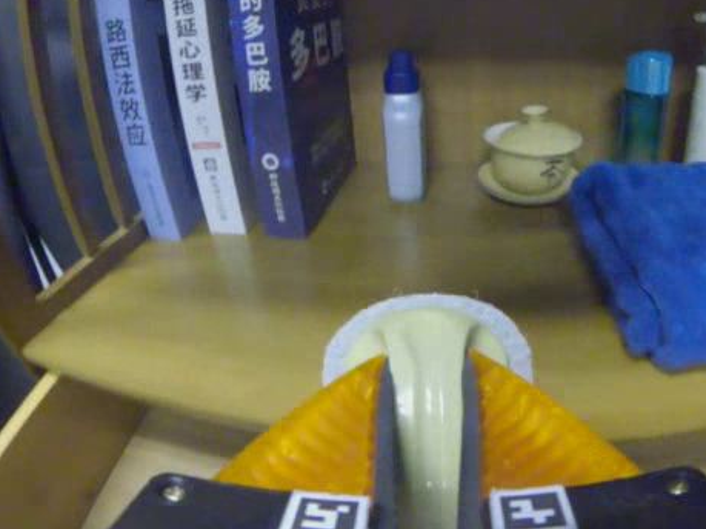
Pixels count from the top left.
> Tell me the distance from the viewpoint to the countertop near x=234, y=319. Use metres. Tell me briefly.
The countertop near x=234, y=319 lies at roughly 0.309 m from the camera.
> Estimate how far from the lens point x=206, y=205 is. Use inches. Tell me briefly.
The distance between the lens and point x=206, y=205 is 15.5 in.
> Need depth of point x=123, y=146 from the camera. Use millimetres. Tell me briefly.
Point x=123, y=146 lies at roughly 359 mm from the camera.
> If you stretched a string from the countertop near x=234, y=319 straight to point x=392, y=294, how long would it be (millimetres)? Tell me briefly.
From the countertop near x=234, y=319 to point x=392, y=294 it is 100 mm.
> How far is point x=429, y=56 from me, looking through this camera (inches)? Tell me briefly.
The range from the camera to point x=429, y=56 is 17.0 in.
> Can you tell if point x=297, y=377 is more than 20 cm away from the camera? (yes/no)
Yes
